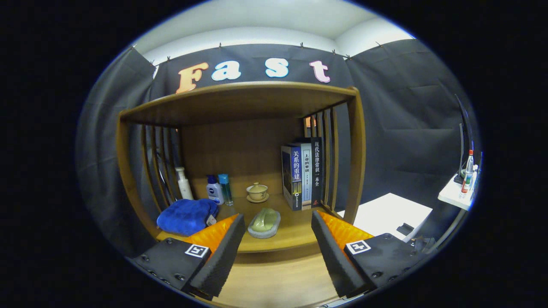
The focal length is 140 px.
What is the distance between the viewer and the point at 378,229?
0.388m

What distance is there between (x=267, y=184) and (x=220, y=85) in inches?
19.61

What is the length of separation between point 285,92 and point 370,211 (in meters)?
0.708

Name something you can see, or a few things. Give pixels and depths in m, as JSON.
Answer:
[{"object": "wooden countertop", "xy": [295, 233], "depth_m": 0.323}, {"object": "pale green soap dish", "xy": [264, 222], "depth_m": 0.339}, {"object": "dark book", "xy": [317, 165], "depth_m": 0.430}, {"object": "blue book", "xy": [295, 171], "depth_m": 0.425}]

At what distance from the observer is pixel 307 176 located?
0.429 m

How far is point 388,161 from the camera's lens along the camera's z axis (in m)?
0.886

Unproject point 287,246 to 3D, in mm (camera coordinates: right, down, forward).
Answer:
(23, 237, 272)

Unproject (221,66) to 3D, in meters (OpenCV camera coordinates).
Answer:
(-0.434, -0.831, 0.790)

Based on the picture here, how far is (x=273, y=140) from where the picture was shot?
1.929ft

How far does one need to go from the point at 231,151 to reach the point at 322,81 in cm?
103.2

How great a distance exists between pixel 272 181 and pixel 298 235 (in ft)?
1.094

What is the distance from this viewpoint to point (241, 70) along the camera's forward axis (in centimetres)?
84.2

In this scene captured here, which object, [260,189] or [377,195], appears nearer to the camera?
[260,189]

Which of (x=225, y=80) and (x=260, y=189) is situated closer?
(x=260, y=189)

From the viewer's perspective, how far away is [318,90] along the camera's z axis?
0.242 m

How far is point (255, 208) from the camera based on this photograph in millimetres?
488

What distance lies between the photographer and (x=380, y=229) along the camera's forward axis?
38.7 cm

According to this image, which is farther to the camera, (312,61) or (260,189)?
(312,61)
